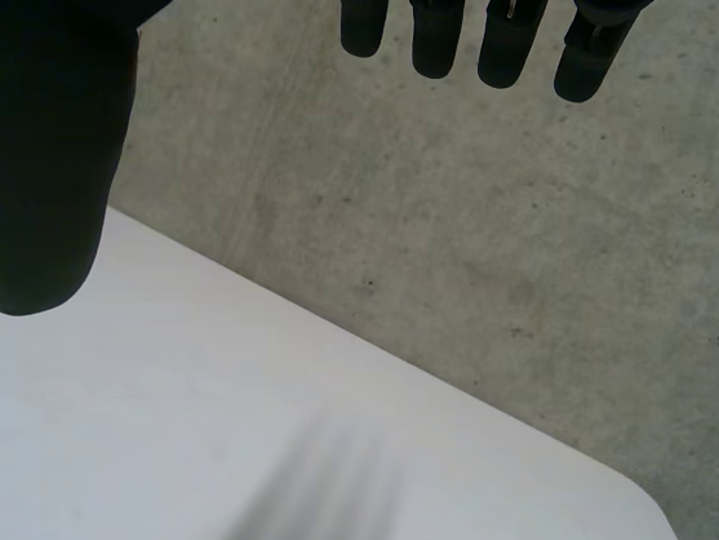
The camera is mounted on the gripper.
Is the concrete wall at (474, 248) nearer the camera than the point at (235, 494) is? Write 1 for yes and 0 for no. 0
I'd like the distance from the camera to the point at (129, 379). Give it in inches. 16.4 inches.
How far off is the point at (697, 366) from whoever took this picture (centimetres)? 63.1 centimetres.
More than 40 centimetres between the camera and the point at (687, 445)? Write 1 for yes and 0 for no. 1
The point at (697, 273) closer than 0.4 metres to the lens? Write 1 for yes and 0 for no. 0
